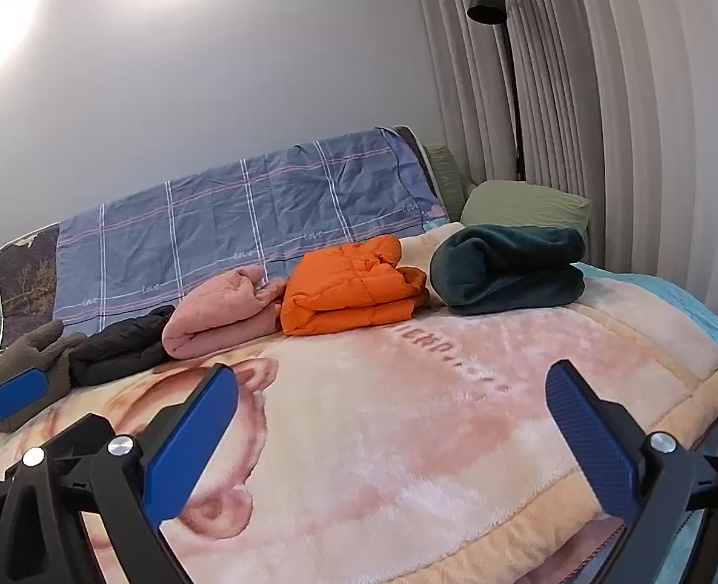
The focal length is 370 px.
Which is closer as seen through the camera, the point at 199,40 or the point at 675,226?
the point at 675,226

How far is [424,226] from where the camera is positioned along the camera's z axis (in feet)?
4.182

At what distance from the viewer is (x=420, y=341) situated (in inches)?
19.15

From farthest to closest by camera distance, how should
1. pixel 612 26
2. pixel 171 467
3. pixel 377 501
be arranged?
pixel 612 26 > pixel 377 501 > pixel 171 467

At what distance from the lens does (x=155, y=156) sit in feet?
4.263

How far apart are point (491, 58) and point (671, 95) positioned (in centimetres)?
74.9

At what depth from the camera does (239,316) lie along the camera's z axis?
2.014 feet

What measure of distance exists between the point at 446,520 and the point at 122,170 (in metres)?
1.613

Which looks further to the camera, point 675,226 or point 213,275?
point 213,275

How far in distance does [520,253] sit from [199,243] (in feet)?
3.502

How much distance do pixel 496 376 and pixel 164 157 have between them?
1.475 meters

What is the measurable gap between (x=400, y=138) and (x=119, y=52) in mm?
1332

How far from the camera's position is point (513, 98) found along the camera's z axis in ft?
3.751

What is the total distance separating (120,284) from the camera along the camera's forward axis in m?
1.128

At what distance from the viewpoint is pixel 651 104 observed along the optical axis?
675mm

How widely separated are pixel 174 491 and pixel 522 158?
142.4 cm

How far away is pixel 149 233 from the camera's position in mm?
1195

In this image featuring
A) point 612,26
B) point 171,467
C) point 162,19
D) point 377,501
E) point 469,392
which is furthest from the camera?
point 162,19

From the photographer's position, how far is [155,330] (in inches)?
24.44

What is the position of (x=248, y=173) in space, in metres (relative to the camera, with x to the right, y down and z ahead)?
(-0.417, -0.431, 1.294)

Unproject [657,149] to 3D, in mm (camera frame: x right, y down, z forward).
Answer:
(811, -373, 717)

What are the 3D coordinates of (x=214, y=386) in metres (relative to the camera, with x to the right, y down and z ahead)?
(-0.043, 0.029, 0.103)

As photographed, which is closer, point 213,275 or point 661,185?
point 661,185
